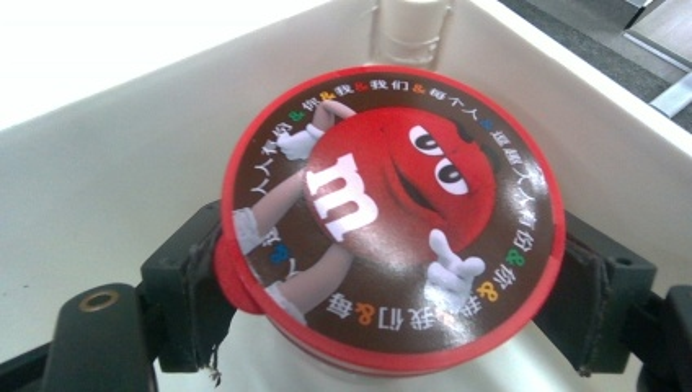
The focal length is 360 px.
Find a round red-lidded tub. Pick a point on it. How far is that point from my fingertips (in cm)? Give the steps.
Where the fingertips would meet: pixel (373, 216), depth ≈ 11.2 cm
Round red-lidded tub: pixel (390, 249), depth ≈ 5.5 cm
Forward = object depth - fingertip depth = 5.5 - 11.2 = -5.7 cm
Right of the fingertips ≈ -0.2 cm
Down from the fingertips ≈ 0.2 cm
Straight-line distance = sqrt(forward^2 + right^2 + down^2) = sqrt((-5.7)^2 + (-0.2)^2 + 0.2^2) = 5.7 cm
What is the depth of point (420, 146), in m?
0.064
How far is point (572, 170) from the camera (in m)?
0.085
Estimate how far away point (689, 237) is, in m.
0.072
